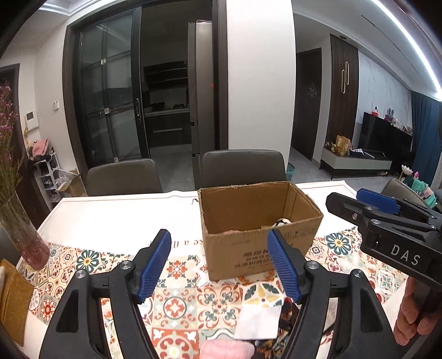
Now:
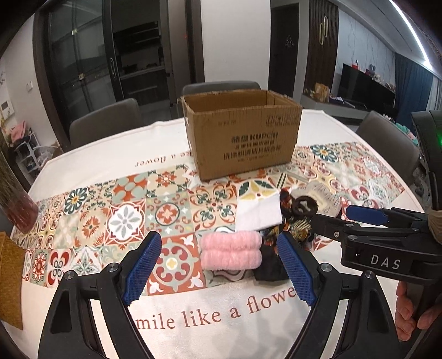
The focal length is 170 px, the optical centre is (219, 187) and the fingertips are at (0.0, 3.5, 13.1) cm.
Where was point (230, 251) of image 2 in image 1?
out of view
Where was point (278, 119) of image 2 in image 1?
[295, 234]
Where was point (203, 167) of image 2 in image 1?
[213, 273]
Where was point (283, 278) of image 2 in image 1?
out of view
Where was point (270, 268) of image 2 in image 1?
out of view
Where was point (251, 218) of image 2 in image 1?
[250, 328]
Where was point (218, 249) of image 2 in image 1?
[215, 357]
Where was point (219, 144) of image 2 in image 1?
[230, 257]
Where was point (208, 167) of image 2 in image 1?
[217, 273]
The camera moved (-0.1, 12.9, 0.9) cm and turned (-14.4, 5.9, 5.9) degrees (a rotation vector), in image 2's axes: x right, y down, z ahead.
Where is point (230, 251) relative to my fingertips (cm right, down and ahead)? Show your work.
Same point in image 1: out of view, so can't triangulate
Estimated depth ~ 20.2 cm
Right of the camera ~ 1.4 cm
Down from the camera ~ 7.9 cm
Offset = (right, down, depth) - fingertips = (1.4, 7.9, 20.2) - (0.0, 3.5, 13.1) = (1.4, 4.4, 7.1) cm
Between the fingers? no
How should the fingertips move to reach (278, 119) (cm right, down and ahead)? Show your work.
Same point in image 1: (295, 234)
Lens distortion: too large to triangulate
Estimated depth ~ 29.7 cm
Right of the camera ~ 11.6 cm
Down from the camera ~ -13.2 cm
Offset = (right, down, depth) - fingertips = (11.6, -13.2, 29.7) - (0.0, 3.5, 13.1) = (11.6, -16.7, 16.6) cm
Between the fingers? no
